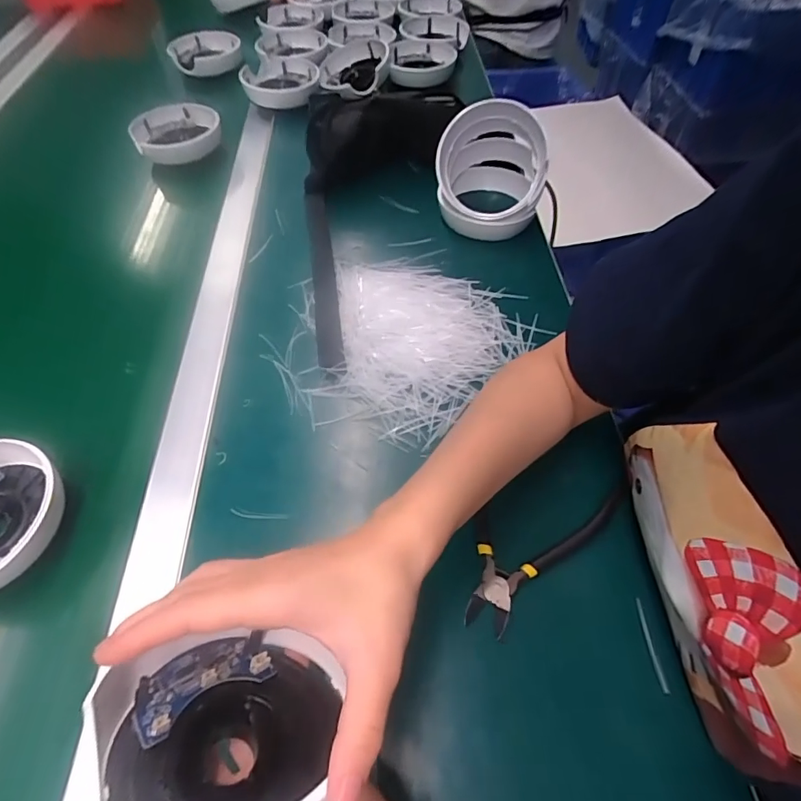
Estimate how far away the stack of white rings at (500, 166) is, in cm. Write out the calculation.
Edges: (491, 98), (491, 241)
True size: about 16.4 cm
Size in pixels = 241 - 98 = 143 px
Focal length: about 470 px
Distance from the camera = focal length * true size / size in pixels = 470 * 16.4 / 143 = 53.9 cm
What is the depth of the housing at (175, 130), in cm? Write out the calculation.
Edges: (130, 137), (221, 129)
True size: about 12.7 cm
Size in pixels = sqrt((221 - 130)^2 + (137 - 129)^2) = 91 px
Distance from the camera = focal length * true size / size in pixels = 470 * 12.7 / 91 = 65.6 cm
